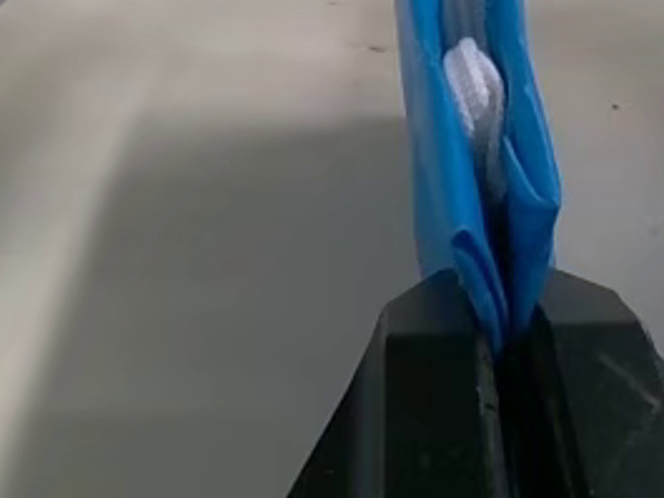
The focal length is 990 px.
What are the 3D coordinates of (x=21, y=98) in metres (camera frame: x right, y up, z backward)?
(-0.082, 0.040, -0.264)

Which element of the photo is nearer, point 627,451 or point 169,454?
point 627,451

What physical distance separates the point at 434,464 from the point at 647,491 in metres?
0.01

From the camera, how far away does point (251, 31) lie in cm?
30.3

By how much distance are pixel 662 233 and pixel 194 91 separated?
0.13 m

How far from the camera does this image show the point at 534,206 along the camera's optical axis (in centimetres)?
8.3

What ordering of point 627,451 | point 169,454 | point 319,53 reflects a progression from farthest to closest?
1. point 319,53
2. point 169,454
3. point 627,451

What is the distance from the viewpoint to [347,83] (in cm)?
27.4

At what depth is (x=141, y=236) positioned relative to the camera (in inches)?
8.30

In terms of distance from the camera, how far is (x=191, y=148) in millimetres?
241

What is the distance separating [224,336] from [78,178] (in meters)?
0.07

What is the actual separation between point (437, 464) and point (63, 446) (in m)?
0.11

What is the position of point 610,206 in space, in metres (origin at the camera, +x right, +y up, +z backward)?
(0.065, 0.010, -0.227)

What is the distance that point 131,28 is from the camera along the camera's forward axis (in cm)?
30.3

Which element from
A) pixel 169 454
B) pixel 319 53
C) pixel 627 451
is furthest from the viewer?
pixel 319 53

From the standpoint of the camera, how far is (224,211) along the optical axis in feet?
0.72

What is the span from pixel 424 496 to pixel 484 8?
7.1 cm

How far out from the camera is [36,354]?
18.1 cm

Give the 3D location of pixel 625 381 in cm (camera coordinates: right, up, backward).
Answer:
(2.1, -1.0, -7.1)

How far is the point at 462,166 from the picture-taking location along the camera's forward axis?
0.290 ft

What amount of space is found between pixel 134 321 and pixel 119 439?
0.03 meters
